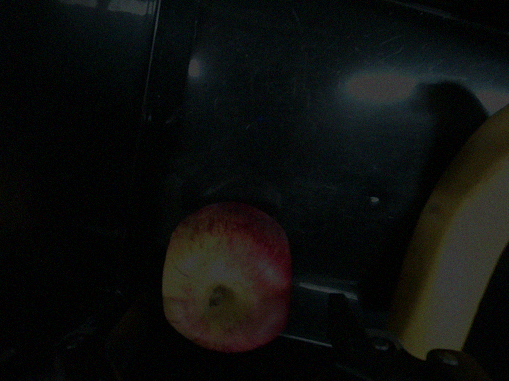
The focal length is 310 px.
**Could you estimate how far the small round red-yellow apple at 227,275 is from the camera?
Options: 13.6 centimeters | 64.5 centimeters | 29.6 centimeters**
13.6 centimeters

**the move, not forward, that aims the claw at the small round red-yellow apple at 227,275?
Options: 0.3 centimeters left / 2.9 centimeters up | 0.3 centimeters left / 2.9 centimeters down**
0.3 centimeters left / 2.9 centimeters up

